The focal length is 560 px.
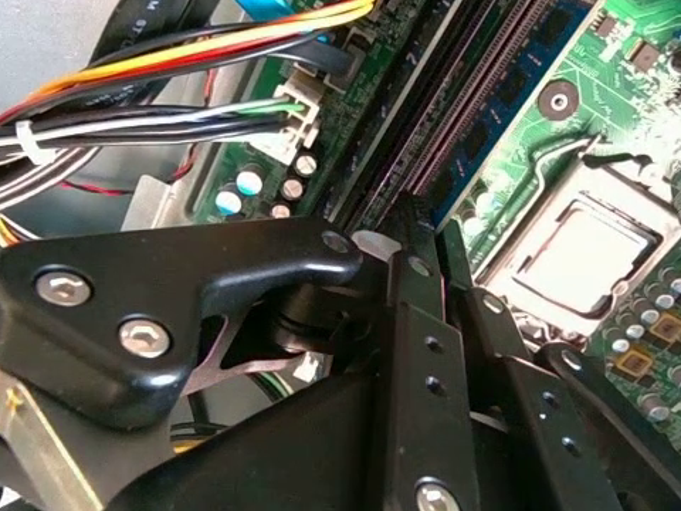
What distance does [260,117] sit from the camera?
5.42 inches

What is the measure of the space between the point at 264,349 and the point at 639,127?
131mm

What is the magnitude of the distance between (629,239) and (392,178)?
8.0 centimetres

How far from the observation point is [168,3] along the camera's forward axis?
11.1 centimetres

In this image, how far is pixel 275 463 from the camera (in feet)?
0.23

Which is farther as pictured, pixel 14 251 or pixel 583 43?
pixel 583 43

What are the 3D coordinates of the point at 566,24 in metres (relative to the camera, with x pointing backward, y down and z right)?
(-0.138, -0.058, 0.057)

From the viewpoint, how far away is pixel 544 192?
174mm

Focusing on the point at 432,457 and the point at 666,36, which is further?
the point at 666,36

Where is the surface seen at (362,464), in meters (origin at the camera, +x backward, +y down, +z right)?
(-0.075, 0.028, 0.003)

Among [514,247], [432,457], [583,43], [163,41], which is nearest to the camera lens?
[432,457]

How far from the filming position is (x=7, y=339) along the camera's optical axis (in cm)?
7.1

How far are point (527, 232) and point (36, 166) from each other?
0.14m

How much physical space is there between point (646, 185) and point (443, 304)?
0.313 feet

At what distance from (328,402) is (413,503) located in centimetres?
2.3

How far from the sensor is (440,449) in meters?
0.07

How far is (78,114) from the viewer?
0.12 m

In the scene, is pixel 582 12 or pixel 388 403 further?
pixel 582 12

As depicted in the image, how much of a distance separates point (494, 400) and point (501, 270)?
0.09m

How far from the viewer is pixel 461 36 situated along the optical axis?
148 mm

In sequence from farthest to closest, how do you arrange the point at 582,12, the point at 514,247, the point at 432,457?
the point at 514,247
the point at 582,12
the point at 432,457

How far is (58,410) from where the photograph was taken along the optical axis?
72 mm

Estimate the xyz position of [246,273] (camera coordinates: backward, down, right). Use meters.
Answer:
(-0.096, 0.003, -0.016)
